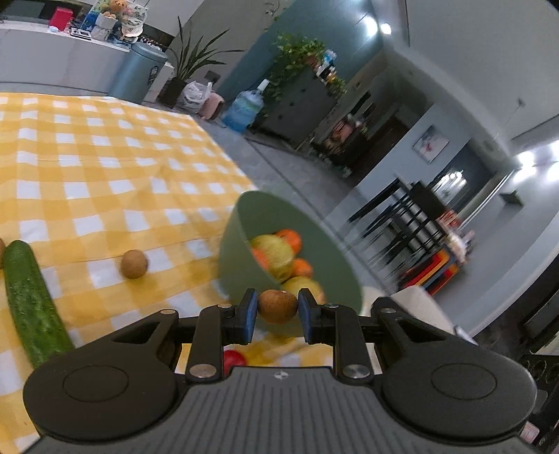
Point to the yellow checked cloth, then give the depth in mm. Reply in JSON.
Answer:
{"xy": [105, 182], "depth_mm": 260}

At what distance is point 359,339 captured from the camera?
7.6 cm

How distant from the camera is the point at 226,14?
1500 mm

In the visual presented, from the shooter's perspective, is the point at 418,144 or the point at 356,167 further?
the point at 356,167

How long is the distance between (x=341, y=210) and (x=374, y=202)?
381mm

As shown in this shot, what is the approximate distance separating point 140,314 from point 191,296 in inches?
2.38

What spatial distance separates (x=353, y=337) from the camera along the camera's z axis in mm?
79

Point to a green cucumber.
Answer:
[30, 300]

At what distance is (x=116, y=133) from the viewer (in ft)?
1.10

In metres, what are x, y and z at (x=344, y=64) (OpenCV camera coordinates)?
(0.900, -2.399, 3.065)

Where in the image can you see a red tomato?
(233, 360)

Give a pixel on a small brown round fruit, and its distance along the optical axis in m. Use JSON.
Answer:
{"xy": [278, 306], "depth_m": 0.140}

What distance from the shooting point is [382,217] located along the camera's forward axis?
8.947ft

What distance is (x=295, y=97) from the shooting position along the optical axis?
2.65 metres

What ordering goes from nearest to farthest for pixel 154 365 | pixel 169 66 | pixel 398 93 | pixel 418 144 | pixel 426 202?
pixel 154 365
pixel 169 66
pixel 426 202
pixel 418 144
pixel 398 93

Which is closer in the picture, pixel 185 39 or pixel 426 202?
pixel 185 39

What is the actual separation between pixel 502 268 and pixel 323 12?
9.994 ft

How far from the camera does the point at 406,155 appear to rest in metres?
3.98

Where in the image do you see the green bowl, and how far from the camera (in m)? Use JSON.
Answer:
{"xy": [238, 258], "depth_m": 0.238}

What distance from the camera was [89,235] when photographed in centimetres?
19.9

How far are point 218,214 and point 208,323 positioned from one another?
0.30 m

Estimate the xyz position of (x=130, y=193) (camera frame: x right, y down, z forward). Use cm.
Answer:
(-18.2, -4.9, 27.6)
